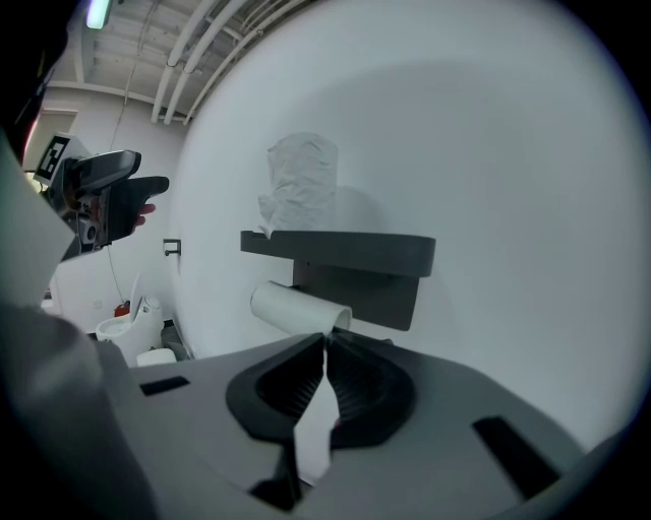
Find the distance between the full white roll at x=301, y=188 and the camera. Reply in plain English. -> In camera coordinates, the full white roll at x=301, y=188 has a depth of 4.7 in.
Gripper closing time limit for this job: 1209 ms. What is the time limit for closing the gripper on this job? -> The gripper closing time limit is 1209 ms.
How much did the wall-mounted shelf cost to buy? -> The photo doesn't show what the shelf cost, so I can't tell.
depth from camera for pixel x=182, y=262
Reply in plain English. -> From where the picture was taken, pixel x=182, y=262 is about 27.9 in away.
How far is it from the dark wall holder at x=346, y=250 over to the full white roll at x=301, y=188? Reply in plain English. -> The direct distance between the dark wall holder at x=346, y=250 and the full white roll at x=301, y=188 works out to 2.8 in.
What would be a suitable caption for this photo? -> A gripper's view of a bathroom wall with a paper roll hanging below a small shelf.
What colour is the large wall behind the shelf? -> White
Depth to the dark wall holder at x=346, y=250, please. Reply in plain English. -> Measured from the camera, the dark wall holder at x=346, y=250 is 3.3 in away.
